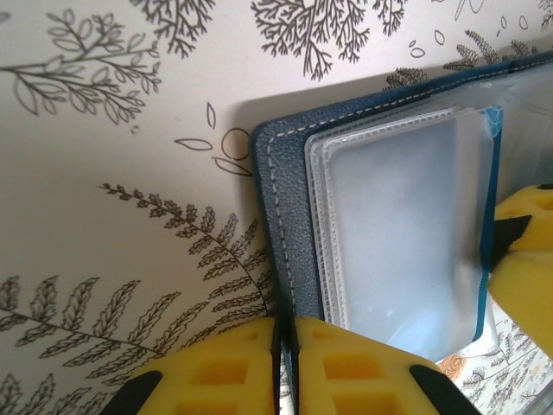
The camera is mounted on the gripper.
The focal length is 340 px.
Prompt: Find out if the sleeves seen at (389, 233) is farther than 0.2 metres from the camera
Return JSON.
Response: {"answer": false}

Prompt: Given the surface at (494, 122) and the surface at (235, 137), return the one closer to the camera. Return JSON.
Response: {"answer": "surface at (235, 137)"}

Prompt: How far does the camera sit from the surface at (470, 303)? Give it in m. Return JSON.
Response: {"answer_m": 0.117}

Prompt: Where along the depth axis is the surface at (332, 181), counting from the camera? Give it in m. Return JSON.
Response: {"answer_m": 0.081}

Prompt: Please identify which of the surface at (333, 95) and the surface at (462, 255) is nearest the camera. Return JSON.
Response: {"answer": "surface at (333, 95)"}

